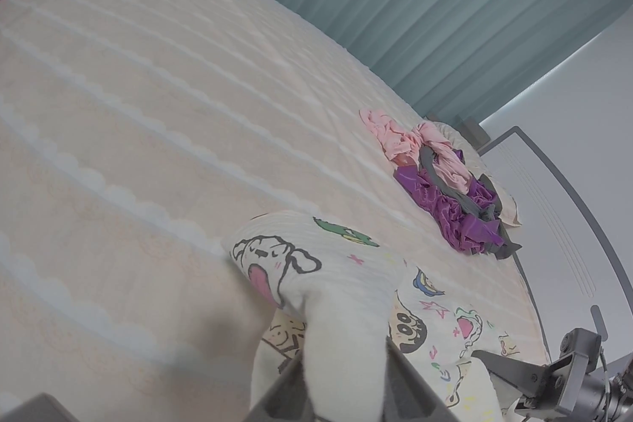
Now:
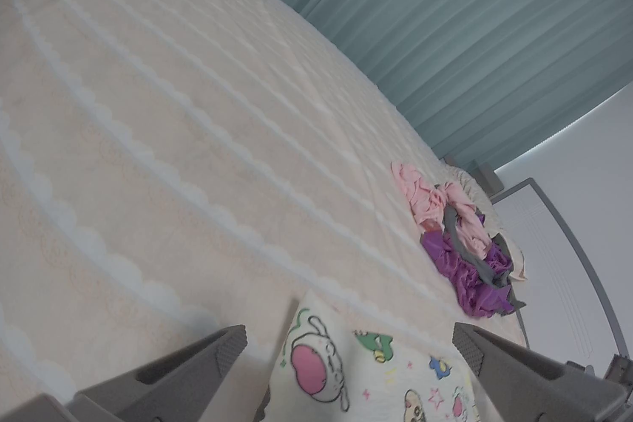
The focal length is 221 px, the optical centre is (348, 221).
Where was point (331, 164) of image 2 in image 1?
[289, 104]
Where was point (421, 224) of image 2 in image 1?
[393, 160]
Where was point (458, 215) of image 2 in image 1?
[434, 153]
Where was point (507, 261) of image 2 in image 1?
[492, 196]
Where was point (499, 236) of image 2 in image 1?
[483, 176]
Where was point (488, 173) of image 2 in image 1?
[473, 127]
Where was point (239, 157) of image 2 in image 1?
[196, 97]
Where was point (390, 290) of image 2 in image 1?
[357, 209]
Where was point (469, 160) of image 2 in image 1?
[452, 115]
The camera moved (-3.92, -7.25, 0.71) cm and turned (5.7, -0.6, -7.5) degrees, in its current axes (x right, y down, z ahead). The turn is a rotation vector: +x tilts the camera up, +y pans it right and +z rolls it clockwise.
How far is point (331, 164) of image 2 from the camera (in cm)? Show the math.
Match in image 1: (289, 104)
Lens distortion: too large to triangulate
Depth by eye ≈ 31.3 cm
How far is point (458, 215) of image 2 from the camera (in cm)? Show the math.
Match in image 1: (434, 153)
Lens distortion: too large to triangulate
Depth by eye ≈ 52.6 cm
